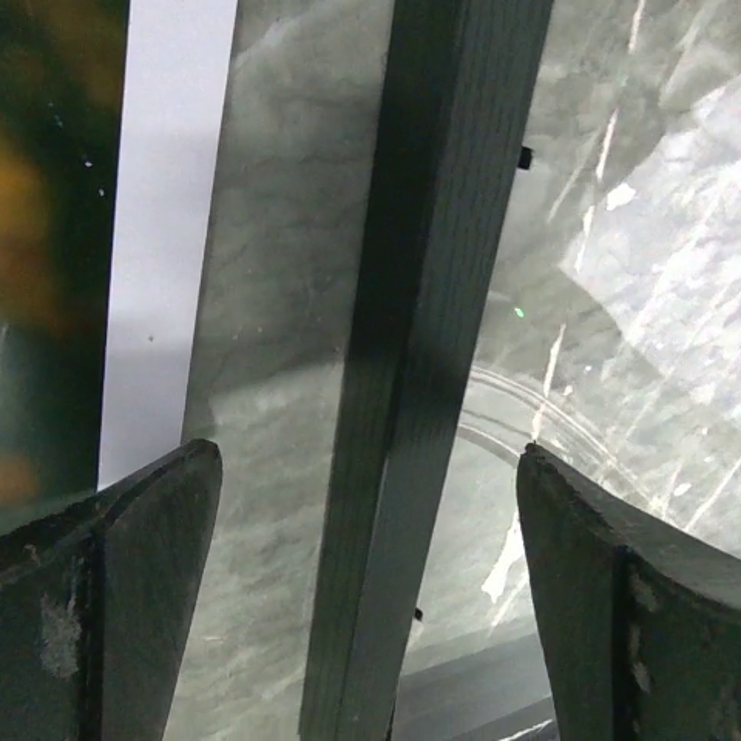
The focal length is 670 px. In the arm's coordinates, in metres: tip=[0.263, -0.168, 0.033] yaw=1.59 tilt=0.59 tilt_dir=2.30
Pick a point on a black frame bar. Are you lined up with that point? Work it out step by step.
Black frame bar: pixel (463, 42)
Going straight down, the gripper lands at: (352, 437)
Error right in the image ≈ 0.017 m
Error up in the image ≈ 0.083 m
Image right, in the arm's axes = (cos(yaw), sin(yaw)) = (cos(1.59), sin(1.59)) = (-0.019, 1.000)
Image up, in the arm's axes = (-sin(yaw), cos(yaw)) = (-1.000, -0.019)
Move = error right × image right + error up × image up = 0.017 × (-0.019, 1.000) + 0.083 × (-1.000, -0.019) = (-0.083, 0.015) m
New position = tip + move = (0.263, -0.168) + (-0.083, 0.015) = (0.180, -0.153) m
Distance to move = √((-0.083)² + 0.015²) = 0.084 m
Lined up (within 0.02 m)? 0.084 ≥ 0.02, so no
